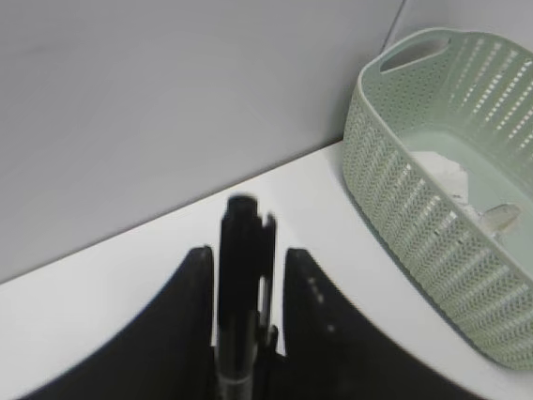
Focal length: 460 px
camera to the black pen at column 242, row 278 distance pls
(a) 40 millimeters
(b) 67 millimeters
(c) 110 millimeters
(d) 25 millimeters
(c)
Exercise: find the lateral displacement from the fingertips to the black pen at column 242, row 278. Answer in mm.
left 1 millimeter
Compute the lateral displacement of the basket at column 425, row 222 from the center of the fingertips.
(a) left 97 millimeters
(b) right 97 millimeters
(b)
How much farther forward along the gripper's pointing direction is the basket at column 425, row 222 than the fingertips?
(a) 81 millimeters
(b) 119 millimeters
(c) 55 millimeters
(b)
